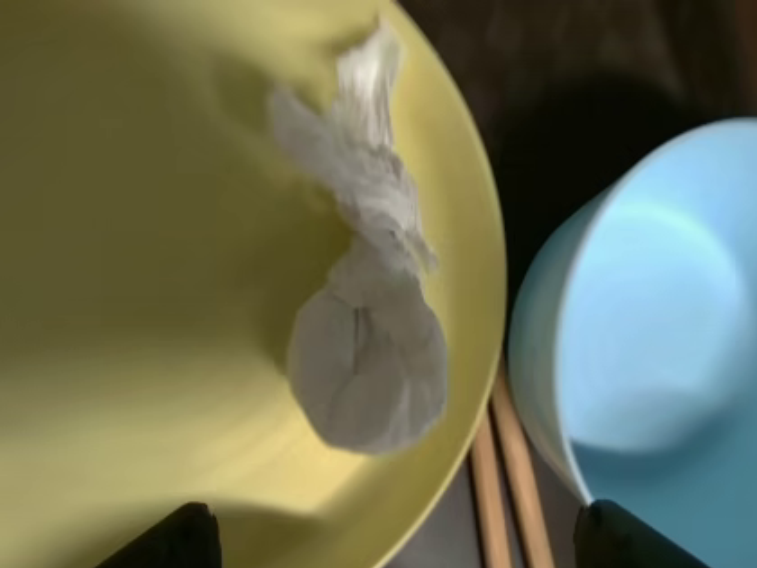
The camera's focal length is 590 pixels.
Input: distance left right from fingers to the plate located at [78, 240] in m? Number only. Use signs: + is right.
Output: -0.078
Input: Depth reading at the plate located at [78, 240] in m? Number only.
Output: 0.145
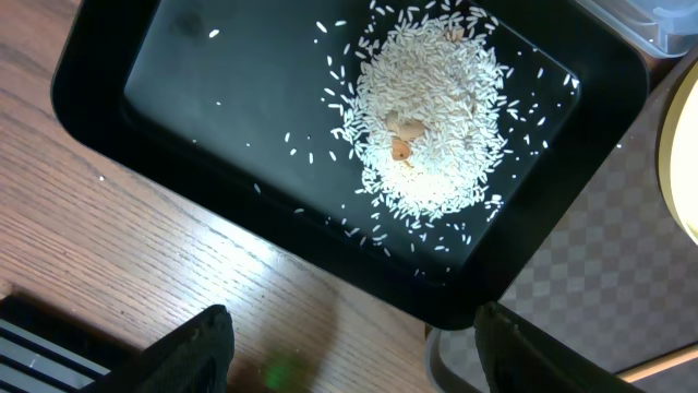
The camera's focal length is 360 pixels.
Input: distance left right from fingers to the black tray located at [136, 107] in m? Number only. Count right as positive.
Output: -0.131
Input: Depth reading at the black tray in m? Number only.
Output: 0.215
